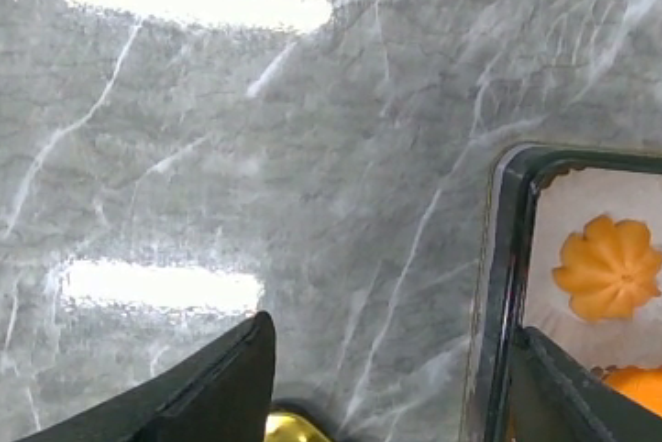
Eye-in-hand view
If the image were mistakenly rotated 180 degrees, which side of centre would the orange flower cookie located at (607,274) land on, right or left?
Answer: Left.
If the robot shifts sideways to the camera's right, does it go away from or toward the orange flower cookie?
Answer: Toward.
